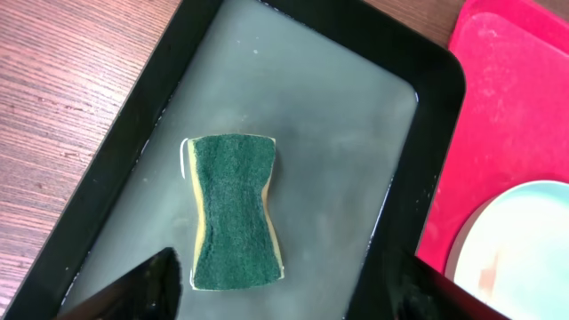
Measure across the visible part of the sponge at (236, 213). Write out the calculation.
Actual size ≈ 8.7 cm
Opposite edges: (235, 134), (237, 288)
Size in pixels = √((237 − 235)² + (288 − 134)²) = 154 px
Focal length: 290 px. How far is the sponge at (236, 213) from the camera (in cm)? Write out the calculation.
Depth = focal length × actual size / size in pixels = 290 × 8.7 / 154 = 16.4 cm
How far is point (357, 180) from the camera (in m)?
0.215
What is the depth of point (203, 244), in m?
0.165
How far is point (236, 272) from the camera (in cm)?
16.1
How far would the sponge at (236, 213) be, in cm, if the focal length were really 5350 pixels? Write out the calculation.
Depth = focal length × actual size / size in pixels = 5350 × 8.7 / 154 = 302.2 cm
